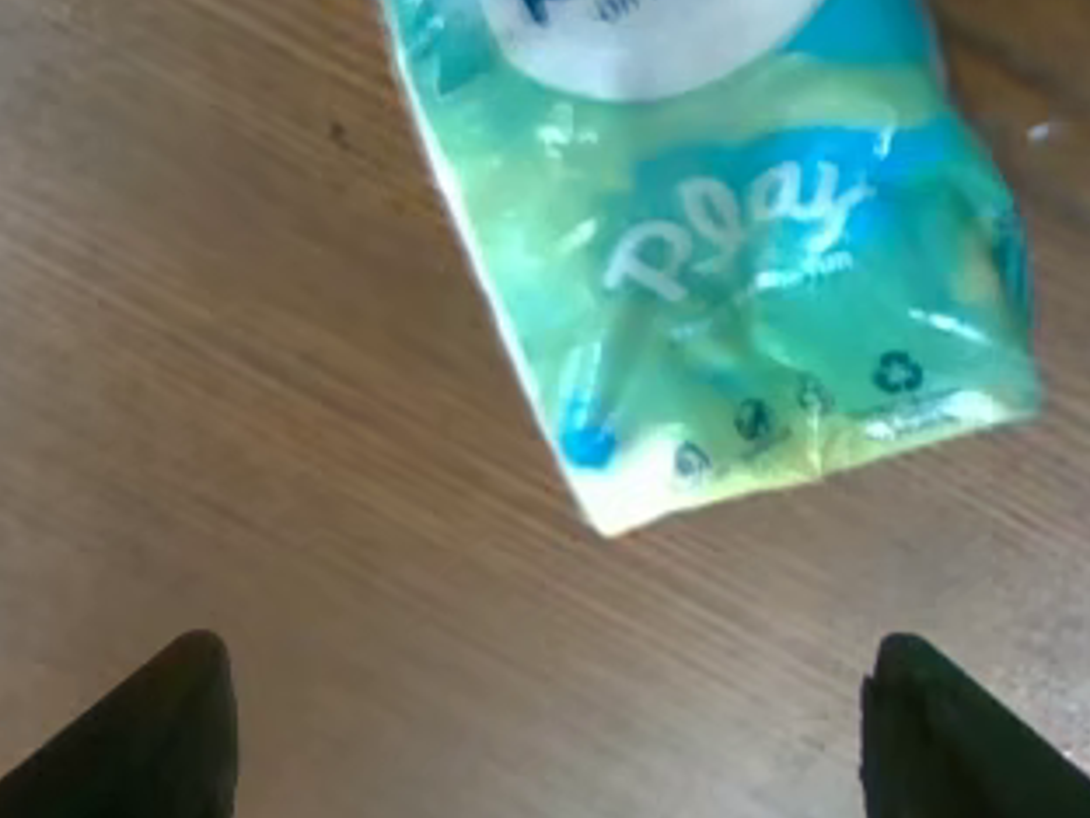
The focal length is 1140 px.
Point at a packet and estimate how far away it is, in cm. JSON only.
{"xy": [735, 214], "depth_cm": 10.8}
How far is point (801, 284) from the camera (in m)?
0.110
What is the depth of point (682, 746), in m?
0.168
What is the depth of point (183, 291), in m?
0.157
